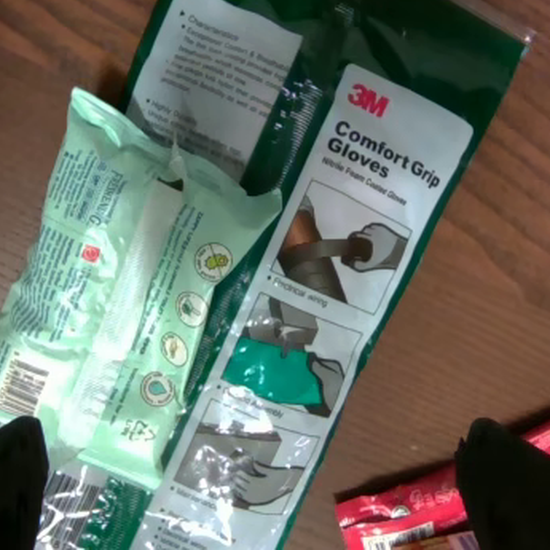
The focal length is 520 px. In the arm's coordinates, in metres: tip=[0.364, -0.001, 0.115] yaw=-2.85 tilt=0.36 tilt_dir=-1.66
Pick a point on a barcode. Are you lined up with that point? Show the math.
Barcode: at (24, 383)
Going straight down, the gripper lands at: (209, 316)
Error right in the image: about -0.066 m
Error up in the image: about -0.020 m
Image right, in the arm's axes = (cos(yaw), sin(yaw)) = (cos(-2.85), sin(-2.85)) = (-0.958, -0.287)
Image up, in the arm's axes = (-sin(yaw), cos(yaw)) = (0.287, -0.958)
Move = error right * image right + error up * image up = -0.066 * (-0.958, -0.287) + (-0.020) * (0.287, -0.958) = (0.057, 0.038) m
New position = tip + move = (0.364, -0.001) + (0.057, 0.038) = (0.421, 0.037) m
Length of the move = sqrt(0.057^2 + 0.038^2) = 0.069 m
Lined up (within 0.02 m)? 0.069 >= 0.02, so no
